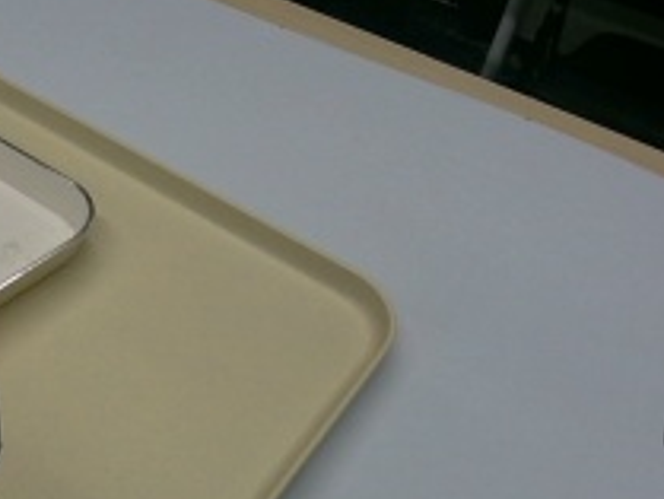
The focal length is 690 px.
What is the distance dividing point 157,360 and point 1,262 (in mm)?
86

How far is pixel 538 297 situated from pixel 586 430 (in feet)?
0.26

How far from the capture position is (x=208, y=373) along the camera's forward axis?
10.54 inches

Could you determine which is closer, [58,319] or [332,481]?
[332,481]

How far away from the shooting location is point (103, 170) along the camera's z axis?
35.0cm

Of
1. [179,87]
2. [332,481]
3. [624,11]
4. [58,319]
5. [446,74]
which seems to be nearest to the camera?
[332,481]

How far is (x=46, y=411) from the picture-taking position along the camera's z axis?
0.781 feet

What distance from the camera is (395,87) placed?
0.50 metres

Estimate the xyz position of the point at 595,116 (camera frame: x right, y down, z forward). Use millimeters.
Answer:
(394, -200, 1089)

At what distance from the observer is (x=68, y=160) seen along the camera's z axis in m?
0.35

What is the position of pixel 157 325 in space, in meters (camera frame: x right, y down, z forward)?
(-0.073, 0.032, 0.280)

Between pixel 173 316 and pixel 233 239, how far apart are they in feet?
0.19

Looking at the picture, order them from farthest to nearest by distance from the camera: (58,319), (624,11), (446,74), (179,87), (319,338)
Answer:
(624,11), (446,74), (179,87), (319,338), (58,319)

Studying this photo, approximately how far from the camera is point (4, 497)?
0.691 feet

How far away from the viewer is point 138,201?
336 mm

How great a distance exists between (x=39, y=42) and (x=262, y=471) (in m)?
0.34

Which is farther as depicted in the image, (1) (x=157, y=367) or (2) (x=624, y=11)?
(2) (x=624, y=11)

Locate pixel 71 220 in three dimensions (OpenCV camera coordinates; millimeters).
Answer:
(-123, -14, 315)

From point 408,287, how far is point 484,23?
5.915 feet

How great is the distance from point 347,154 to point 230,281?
0.14 meters

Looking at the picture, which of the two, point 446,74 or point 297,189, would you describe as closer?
point 297,189

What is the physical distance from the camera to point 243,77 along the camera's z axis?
46.1 centimetres

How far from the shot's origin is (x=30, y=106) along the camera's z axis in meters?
0.37
